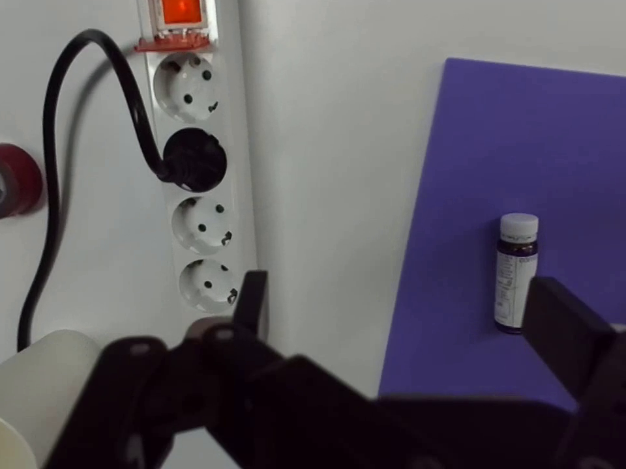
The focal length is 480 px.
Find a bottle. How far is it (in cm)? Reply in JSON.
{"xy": [517, 248], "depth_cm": 30.0}
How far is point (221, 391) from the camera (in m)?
0.11
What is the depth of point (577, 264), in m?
0.32
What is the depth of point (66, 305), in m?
0.39
